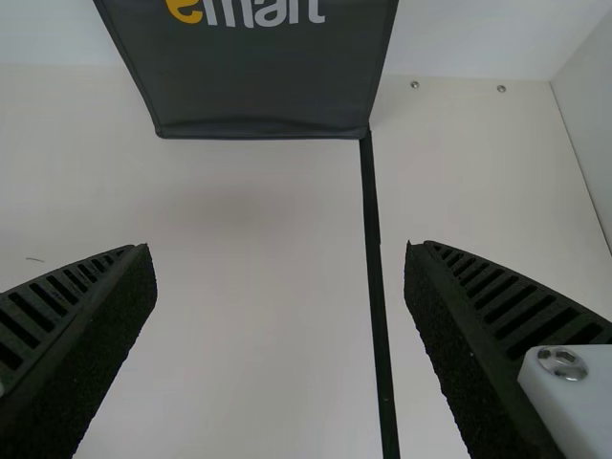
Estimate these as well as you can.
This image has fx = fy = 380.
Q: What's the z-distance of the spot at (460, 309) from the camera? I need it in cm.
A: 8.3 centimeters
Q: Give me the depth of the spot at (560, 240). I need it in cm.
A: 48.8 centimeters
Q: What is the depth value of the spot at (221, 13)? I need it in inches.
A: 13.7 inches
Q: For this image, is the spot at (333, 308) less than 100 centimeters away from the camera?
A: Yes
